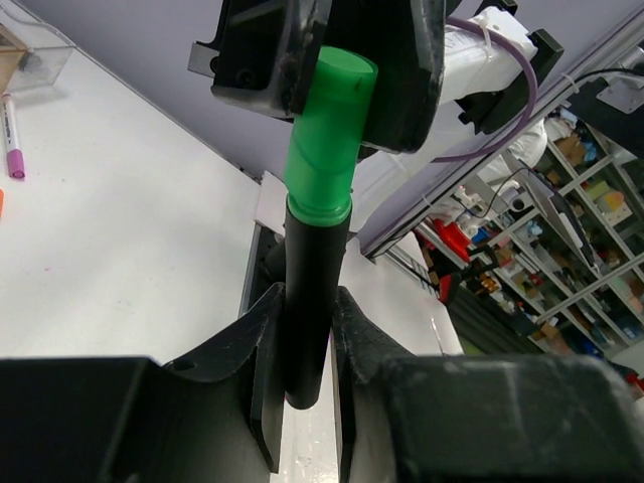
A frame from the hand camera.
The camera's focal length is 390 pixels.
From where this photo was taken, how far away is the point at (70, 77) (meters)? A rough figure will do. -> approx. 0.54 meters
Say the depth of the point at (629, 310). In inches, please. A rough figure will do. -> approx. 181 inches
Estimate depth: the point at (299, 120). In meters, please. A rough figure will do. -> approx. 0.08 meters
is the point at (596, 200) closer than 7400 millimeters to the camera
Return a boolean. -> true
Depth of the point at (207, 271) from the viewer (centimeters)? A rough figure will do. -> approx. 49 centimeters
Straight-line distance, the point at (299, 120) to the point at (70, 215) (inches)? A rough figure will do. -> approx. 16 inches
